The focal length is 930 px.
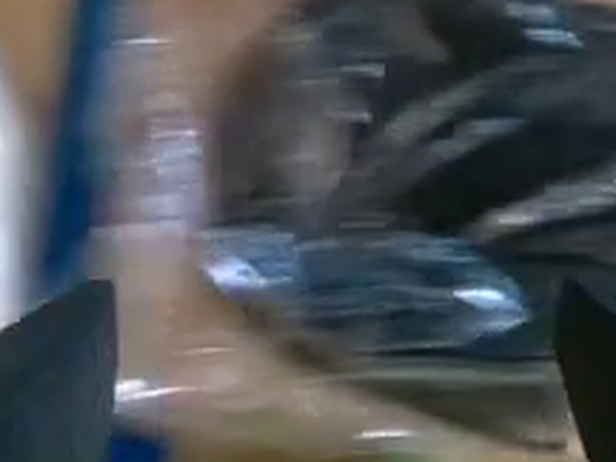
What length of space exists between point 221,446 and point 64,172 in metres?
0.052

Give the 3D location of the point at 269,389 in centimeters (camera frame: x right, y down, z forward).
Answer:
(-0.6, 2.6, 15.4)

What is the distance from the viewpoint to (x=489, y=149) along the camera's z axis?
0.141m

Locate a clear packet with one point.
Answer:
(491, 195)

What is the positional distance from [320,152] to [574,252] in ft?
0.134

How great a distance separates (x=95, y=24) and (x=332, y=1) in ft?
0.129

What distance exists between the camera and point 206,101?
152 millimetres

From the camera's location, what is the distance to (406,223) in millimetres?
143

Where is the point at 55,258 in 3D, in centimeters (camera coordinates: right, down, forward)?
(-4.1, 0.4, 14.9)

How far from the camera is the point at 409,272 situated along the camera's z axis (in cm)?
14.4

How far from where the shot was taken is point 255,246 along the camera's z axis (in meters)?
0.148

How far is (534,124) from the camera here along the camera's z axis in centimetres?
14.1

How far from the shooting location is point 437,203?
0.143 m

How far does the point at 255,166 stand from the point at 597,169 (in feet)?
0.170

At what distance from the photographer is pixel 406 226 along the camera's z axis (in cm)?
14.3
